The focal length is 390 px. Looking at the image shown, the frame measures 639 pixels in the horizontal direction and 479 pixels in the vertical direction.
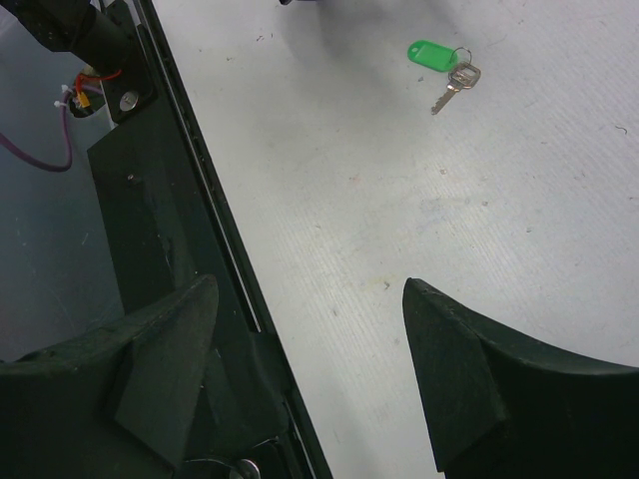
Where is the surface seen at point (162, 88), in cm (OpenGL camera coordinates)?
(-19.1, 18.4, -48.0)

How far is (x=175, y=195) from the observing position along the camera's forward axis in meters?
0.43

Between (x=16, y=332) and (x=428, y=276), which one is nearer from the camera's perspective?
(x=428, y=276)

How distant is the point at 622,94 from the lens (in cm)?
29.2

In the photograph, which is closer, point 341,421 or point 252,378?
point 341,421

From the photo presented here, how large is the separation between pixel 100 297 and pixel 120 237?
0.07 m

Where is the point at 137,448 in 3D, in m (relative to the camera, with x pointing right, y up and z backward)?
(-0.039, -0.045, -0.084)

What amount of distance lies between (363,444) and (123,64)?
52.3 cm

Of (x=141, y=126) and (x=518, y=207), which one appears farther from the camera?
(x=141, y=126)

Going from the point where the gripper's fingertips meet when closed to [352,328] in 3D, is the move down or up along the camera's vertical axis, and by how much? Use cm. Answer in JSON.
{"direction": "down", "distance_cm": 5.7}

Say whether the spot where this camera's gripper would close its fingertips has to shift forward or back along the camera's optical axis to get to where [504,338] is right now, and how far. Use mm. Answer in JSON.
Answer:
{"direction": "back", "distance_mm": 63}

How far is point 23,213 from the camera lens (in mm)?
533

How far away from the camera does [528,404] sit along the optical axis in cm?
6.4

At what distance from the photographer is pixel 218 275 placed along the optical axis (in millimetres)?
390

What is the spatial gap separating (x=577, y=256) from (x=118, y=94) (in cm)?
53.6

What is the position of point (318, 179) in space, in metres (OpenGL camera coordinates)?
(0.001, 0.056, -0.373)

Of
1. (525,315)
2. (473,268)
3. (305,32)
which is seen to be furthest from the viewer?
(305,32)

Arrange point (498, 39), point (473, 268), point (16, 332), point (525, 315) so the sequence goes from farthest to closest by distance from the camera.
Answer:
point (16, 332), point (498, 39), point (473, 268), point (525, 315)

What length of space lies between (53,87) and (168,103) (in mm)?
244

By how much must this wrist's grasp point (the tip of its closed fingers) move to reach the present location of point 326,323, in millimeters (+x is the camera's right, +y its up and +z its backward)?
(11, -55, -187)

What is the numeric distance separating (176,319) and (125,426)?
0.106 ft

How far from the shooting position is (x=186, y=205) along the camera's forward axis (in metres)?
0.43

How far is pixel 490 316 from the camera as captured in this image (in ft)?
0.95

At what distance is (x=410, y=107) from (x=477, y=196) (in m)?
0.10

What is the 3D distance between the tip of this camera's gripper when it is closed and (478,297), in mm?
195

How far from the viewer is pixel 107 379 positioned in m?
0.07

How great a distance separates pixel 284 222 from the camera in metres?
0.38
